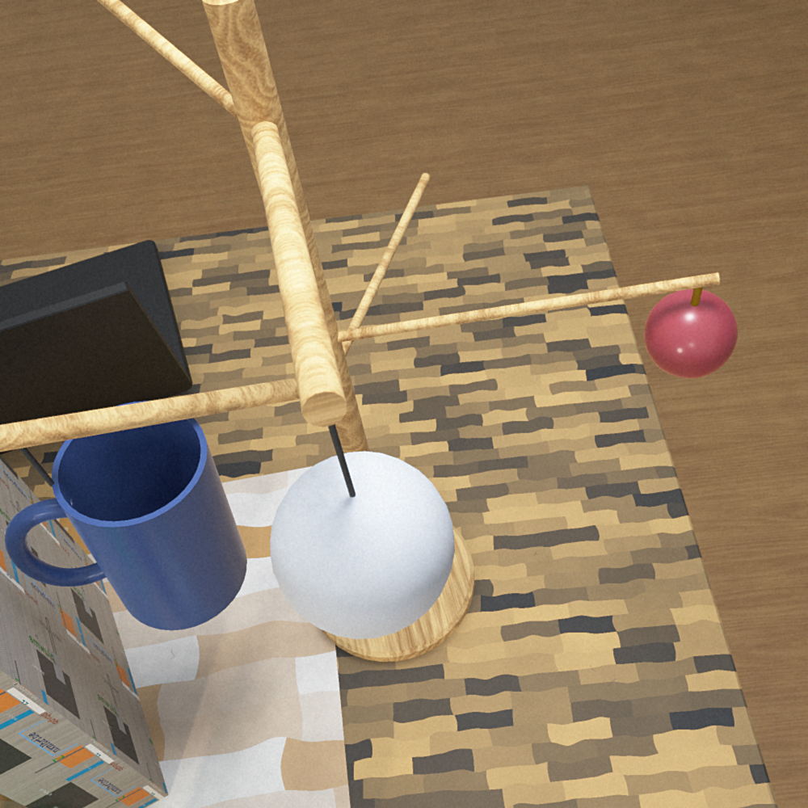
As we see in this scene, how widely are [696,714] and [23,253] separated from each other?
1.844m

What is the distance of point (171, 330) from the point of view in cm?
82.7

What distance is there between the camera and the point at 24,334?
599 millimetres

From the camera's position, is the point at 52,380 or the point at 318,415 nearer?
the point at 318,415

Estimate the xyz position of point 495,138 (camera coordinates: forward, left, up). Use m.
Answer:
(2.022, -0.219, 0.633)

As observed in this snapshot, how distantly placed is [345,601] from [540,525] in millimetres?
447

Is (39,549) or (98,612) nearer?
(39,549)

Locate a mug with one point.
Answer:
(157, 549)

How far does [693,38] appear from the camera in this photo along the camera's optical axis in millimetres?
2185

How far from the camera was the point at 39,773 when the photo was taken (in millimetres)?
470

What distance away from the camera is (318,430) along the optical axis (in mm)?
747

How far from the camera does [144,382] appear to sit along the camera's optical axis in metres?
0.743

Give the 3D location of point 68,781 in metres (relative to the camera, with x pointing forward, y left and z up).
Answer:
(0.492, 0.195, -0.219)

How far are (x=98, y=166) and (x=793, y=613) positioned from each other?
1849 mm

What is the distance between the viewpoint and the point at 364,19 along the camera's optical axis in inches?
95.81

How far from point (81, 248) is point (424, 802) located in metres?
1.701

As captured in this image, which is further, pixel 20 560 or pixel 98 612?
pixel 98 612

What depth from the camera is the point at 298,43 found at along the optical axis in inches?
94.30
